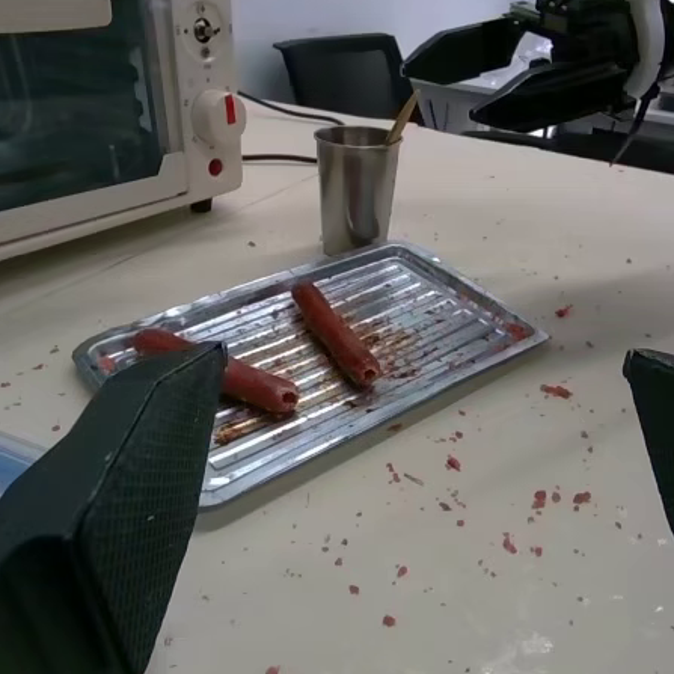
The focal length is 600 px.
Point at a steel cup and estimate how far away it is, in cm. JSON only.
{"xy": [358, 190], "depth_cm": 40.5}
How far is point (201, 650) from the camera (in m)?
0.172
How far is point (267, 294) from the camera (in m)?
0.359
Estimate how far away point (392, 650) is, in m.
0.176
